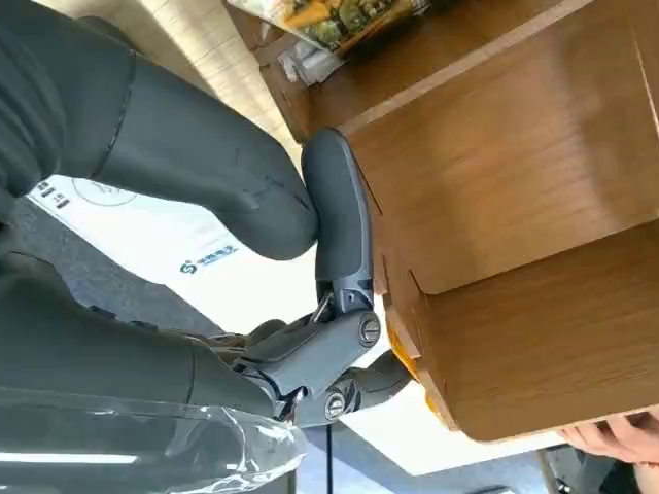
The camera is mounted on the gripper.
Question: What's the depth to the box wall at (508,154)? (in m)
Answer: 0.159

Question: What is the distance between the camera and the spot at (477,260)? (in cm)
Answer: 18.3

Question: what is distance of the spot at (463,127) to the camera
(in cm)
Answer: 15.6

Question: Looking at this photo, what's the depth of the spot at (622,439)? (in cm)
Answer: 43.7

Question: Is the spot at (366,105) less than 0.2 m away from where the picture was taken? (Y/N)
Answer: Y

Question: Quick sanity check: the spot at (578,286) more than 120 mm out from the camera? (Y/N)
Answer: Y

